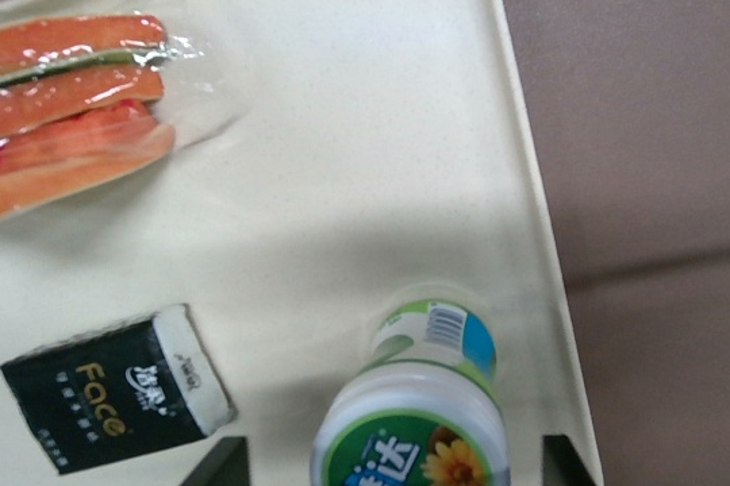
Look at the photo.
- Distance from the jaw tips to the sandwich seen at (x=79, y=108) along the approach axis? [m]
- 0.021 m forward.
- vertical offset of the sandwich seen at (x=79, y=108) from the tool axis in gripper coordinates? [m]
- Move 0.101 m up.
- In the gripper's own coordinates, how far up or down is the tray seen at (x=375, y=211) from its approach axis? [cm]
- Shift 6.7 cm up.
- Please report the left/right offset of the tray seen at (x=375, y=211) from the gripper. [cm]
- Approximately 1.3 cm left.
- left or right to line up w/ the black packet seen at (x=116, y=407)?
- Pretty sure it's left.
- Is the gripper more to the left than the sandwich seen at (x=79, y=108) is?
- No
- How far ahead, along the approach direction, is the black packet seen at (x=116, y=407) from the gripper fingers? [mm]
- Something like 48 mm.
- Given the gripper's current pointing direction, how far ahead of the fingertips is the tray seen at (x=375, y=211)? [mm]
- Estimated 57 mm.
